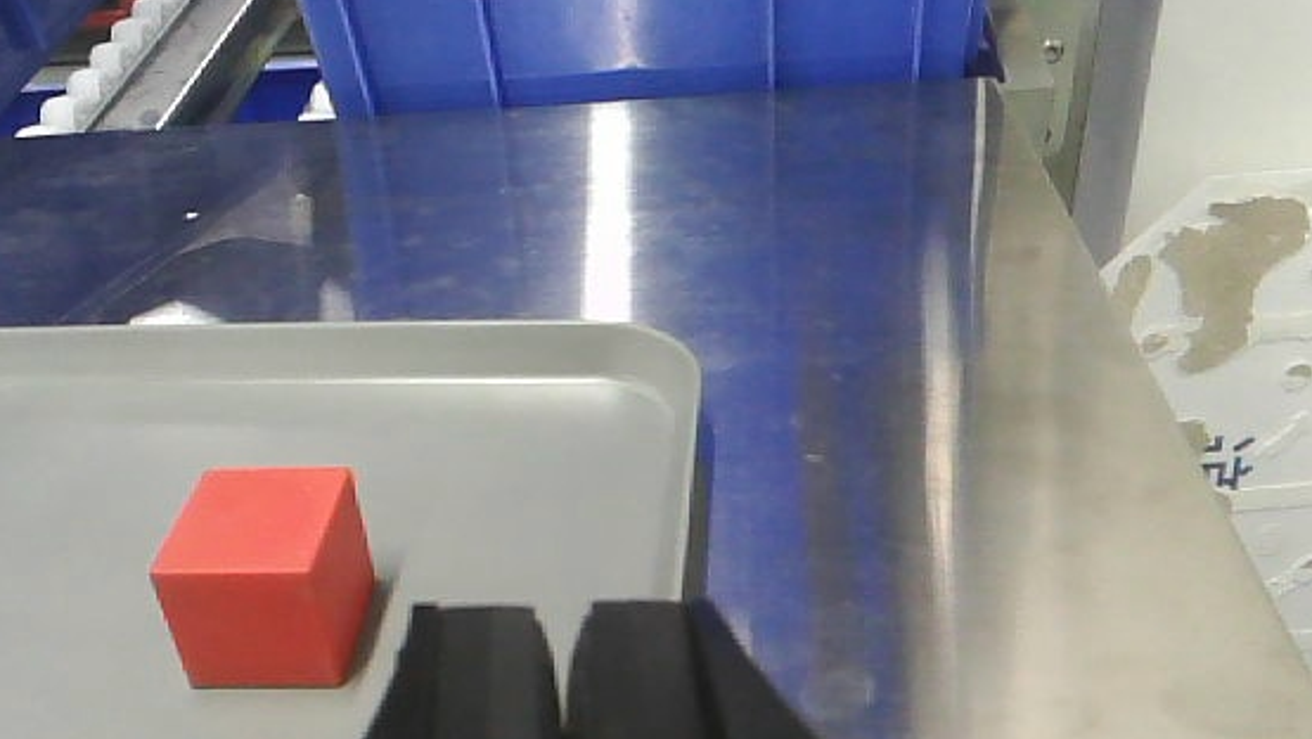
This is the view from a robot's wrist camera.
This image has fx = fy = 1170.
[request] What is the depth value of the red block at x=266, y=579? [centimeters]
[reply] 24.6 cm
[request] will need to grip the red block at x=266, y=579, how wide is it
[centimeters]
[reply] 5.4 cm
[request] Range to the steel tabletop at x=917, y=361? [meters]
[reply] 0.357 m
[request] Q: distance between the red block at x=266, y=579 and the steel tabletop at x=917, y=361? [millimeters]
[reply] 208 mm
